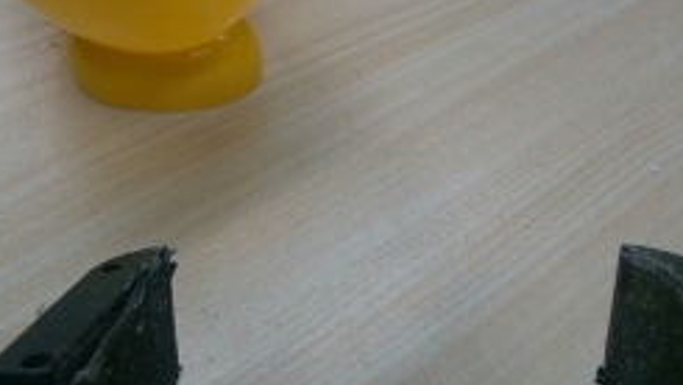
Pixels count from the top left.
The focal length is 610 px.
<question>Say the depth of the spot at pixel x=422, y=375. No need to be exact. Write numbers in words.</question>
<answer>one hundred sixty-five millimetres</answer>
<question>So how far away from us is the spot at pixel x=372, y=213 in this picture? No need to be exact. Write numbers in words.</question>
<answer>one hundred ninety-eight millimetres</answer>
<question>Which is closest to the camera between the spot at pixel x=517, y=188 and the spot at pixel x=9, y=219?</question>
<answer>the spot at pixel x=9, y=219</answer>
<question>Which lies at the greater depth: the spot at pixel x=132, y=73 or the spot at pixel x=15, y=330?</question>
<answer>the spot at pixel x=132, y=73</answer>
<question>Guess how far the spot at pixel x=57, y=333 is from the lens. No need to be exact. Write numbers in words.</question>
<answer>seventy-one millimetres</answer>
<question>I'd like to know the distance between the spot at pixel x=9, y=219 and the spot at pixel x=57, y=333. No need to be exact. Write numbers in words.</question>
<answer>one hundred twenty-seven millimetres</answer>
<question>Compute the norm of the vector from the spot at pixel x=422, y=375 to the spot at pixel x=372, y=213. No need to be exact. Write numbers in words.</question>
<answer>fifty-six millimetres</answer>
